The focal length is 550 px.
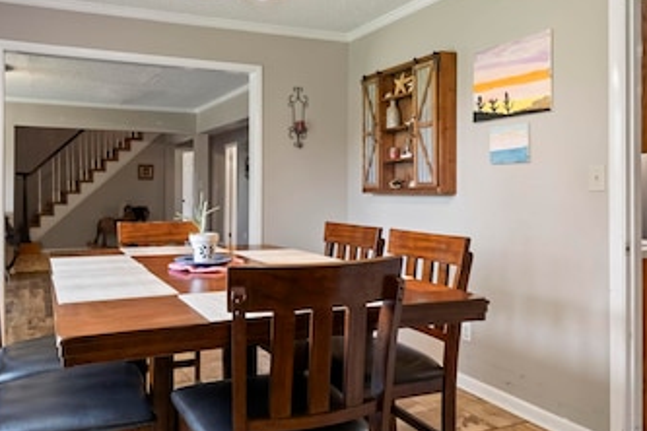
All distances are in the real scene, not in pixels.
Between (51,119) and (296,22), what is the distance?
15.4ft

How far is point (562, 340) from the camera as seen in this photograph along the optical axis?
287cm

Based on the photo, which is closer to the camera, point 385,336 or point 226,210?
point 385,336

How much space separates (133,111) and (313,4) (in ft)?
15.7

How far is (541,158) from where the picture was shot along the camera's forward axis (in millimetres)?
2960

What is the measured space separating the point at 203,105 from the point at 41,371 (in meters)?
6.12

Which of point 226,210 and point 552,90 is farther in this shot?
point 226,210

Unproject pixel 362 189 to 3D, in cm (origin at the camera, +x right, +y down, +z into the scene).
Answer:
(27, -20, 425)

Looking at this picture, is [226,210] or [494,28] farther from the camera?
[226,210]

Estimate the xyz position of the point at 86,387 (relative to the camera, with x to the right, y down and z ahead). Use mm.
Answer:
(-703, 506, 1571)

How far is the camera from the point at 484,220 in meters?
3.31

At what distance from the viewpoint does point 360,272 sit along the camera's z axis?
48.8 inches

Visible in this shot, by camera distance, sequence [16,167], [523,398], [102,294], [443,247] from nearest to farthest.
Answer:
[102,294] → [443,247] → [523,398] → [16,167]

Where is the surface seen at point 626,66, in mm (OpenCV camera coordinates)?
(1288, -644, 2547)

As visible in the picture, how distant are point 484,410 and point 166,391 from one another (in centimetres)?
210

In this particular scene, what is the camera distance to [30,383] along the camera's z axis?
1604 mm

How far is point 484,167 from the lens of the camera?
3.30 m

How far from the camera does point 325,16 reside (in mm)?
3895

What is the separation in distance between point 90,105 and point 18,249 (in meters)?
3.47

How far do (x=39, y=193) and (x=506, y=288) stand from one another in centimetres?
900

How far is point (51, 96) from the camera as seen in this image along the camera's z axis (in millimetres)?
6649

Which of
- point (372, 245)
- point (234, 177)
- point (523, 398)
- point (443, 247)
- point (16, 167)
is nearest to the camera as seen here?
point (443, 247)

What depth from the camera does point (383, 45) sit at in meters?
4.03
